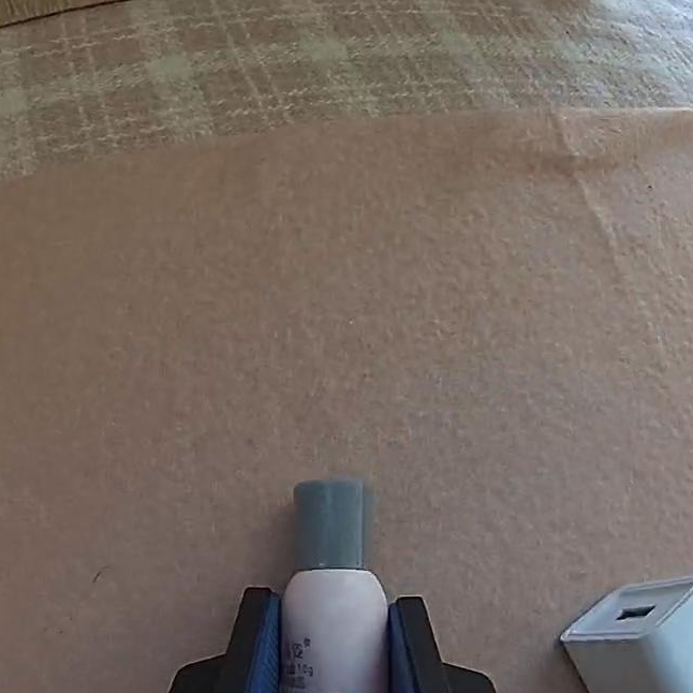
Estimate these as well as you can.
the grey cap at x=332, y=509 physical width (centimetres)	1.3
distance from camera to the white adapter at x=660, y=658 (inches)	4.3
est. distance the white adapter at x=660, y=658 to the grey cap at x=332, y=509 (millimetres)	69
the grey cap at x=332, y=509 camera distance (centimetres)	12.0
